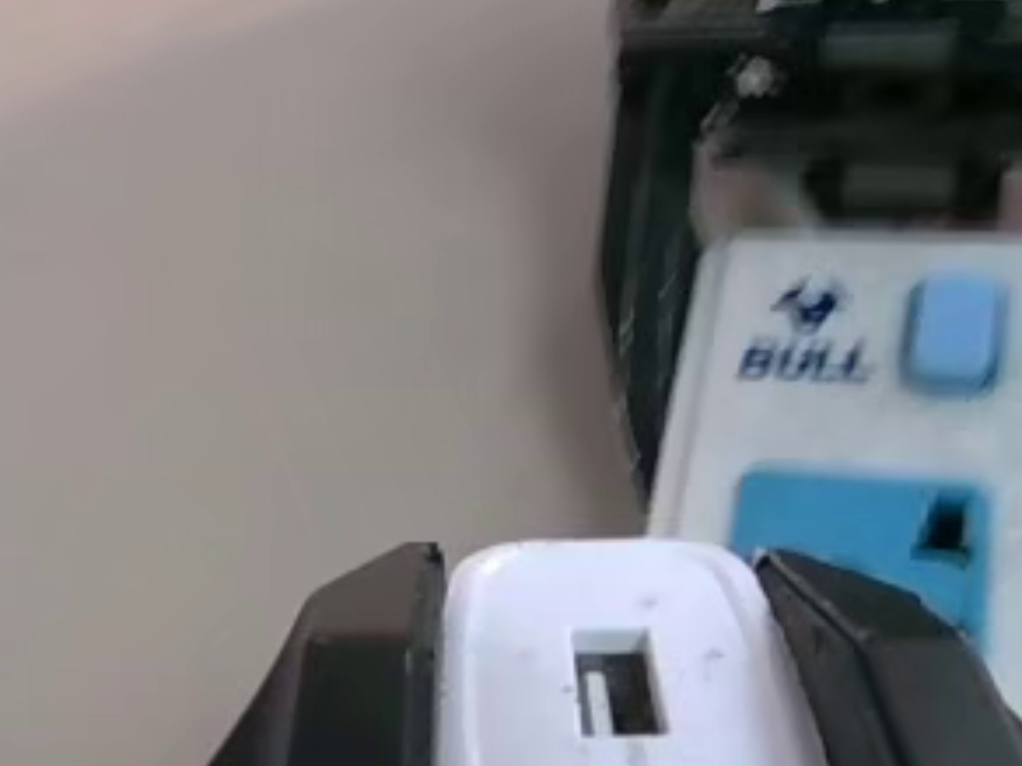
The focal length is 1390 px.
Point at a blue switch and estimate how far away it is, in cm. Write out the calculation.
Pixel: (957, 327)
Edge pixels: (909, 330), (1003, 339)
Apparent size = √((1003 − 909)² + (339 − 330)²) = 94 px
Real size ≈ 1.2 cm
Distance from the camera = focal length × real size / apparent size = 1390 × 1.2 / 94 = 17.7 cm
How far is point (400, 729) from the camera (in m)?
0.074
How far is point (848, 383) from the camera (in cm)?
18.1
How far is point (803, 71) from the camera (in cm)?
20.9
